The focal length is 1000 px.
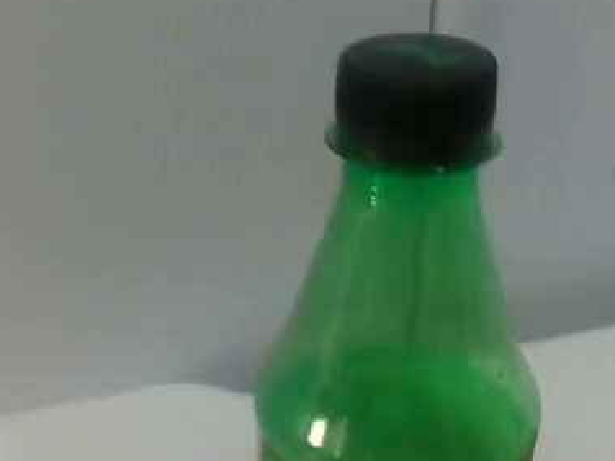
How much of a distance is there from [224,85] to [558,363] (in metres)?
0.220

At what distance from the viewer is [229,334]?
1.617ft

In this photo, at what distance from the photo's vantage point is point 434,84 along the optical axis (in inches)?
6.74

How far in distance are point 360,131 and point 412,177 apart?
1.3 cm

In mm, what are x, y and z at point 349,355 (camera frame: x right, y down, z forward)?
(8, 25, 199)

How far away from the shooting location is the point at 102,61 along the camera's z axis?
1.331ft

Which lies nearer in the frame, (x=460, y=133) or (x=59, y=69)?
(x=460, y=133)

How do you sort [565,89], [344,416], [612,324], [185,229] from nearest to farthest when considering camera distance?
[344,416] → [185,229] → [565,89] → [612,324]

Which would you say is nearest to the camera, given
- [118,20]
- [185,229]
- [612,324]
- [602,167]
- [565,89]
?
[118,20]

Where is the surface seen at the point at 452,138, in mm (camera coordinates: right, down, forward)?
(25, -16, 176)

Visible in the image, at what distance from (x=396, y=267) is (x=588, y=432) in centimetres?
30.3

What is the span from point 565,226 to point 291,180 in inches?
6.47

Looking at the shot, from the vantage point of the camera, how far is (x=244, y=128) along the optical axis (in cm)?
44.2

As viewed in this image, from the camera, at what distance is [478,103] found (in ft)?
0.577

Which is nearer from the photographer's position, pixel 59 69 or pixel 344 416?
pixel 344 416

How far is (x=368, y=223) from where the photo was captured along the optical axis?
189 millimetres

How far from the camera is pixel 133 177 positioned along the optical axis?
43.5cm

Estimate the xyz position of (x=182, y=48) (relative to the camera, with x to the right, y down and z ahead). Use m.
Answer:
(-0.052, -0.075, 0.415)

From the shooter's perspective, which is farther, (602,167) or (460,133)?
(602,167)

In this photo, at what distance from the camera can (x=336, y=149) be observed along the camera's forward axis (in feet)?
0.606

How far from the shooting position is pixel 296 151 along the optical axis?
458 mm

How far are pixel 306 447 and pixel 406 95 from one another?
0.249 ft

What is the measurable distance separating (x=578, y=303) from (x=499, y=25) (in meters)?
0.184
